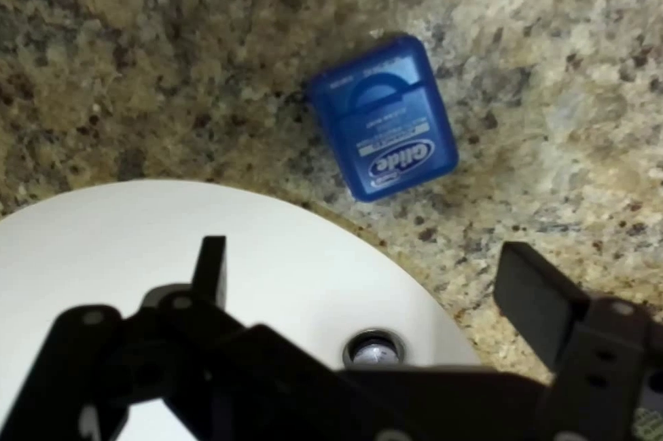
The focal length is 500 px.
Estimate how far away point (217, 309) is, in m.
0.113
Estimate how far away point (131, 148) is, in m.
0.196
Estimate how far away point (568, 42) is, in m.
0.170
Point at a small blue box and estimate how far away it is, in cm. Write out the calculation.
Position in the image: (375, 96)
Edge pixels: (359, 57), (415, 184)
Apparent span = sqrt((415 - 359)^2 + (184 - 57)^2) = 139 px
Physical span ≈ 4.9 cm
Distance from the camera = focal length * physical span / apparent span = 500 * 4.9 / 139 = 17.6 cm
